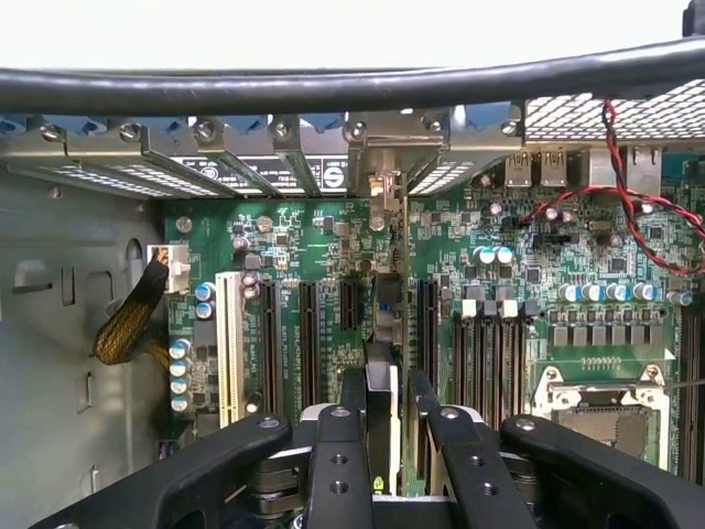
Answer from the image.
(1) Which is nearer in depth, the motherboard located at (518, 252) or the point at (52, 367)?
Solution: The point at (52, 367), it seems.
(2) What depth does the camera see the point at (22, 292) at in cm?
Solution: Maybe 13.7 centimeters.
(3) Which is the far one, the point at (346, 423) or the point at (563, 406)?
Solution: The point at (563, 406) is more distant.
